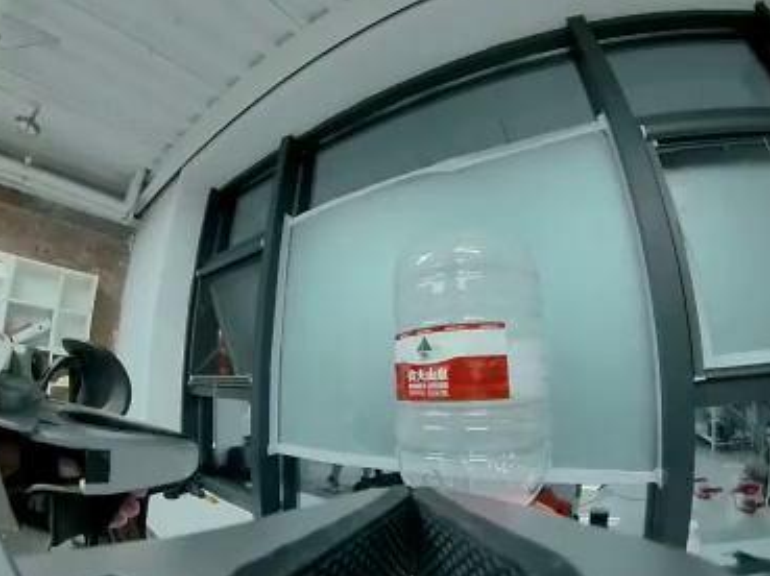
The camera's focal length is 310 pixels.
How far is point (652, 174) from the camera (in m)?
0.768
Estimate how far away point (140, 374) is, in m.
1.654
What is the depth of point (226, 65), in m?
1.305
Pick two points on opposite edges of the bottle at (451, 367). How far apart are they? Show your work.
Actual size ~ 20.4 cm
Edge pixels: (395, 367), (543, 367)
Size in pixels = 543 - 395 = 148 px
